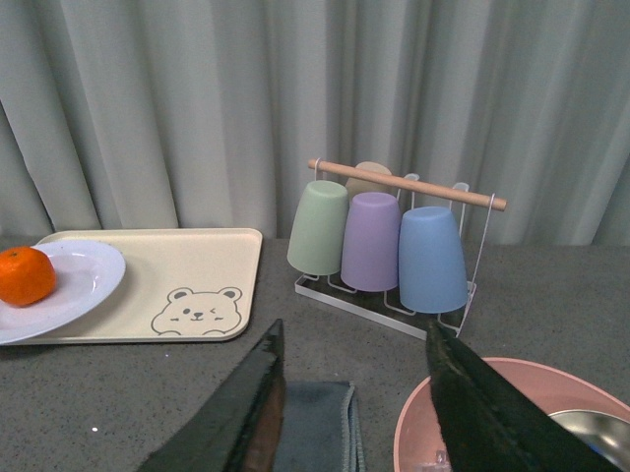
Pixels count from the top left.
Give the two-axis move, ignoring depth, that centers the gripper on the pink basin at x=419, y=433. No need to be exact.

Right 8 cm, down 22 cm.

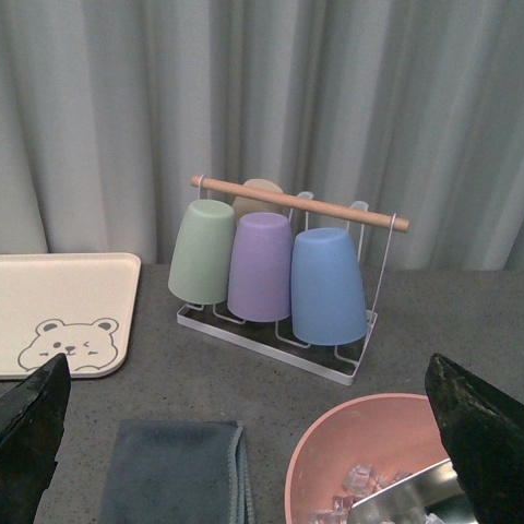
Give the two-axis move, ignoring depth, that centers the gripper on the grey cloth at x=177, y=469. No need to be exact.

Left 3 cm, down 28 cm.

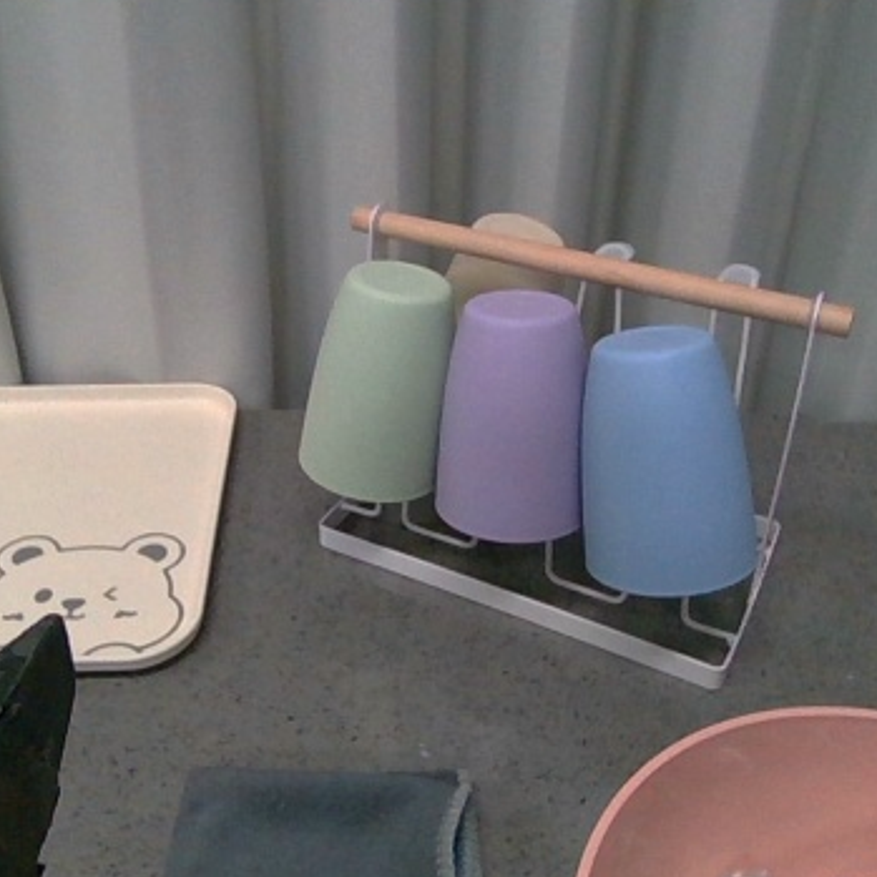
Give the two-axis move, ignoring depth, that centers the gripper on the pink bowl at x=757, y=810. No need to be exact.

Right 12 cm, down 22 cm.

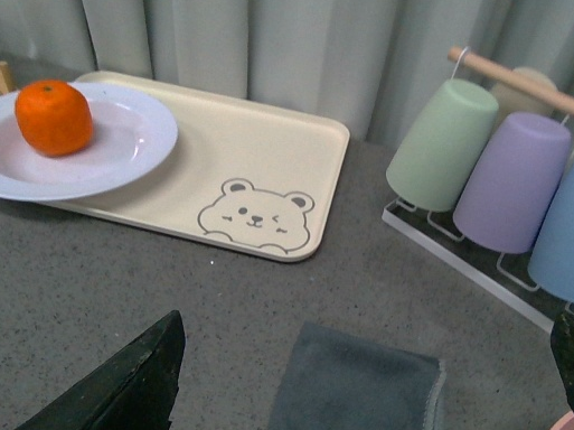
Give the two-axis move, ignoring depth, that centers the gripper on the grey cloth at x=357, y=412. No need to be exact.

Right 2 cm, down 21 cm.

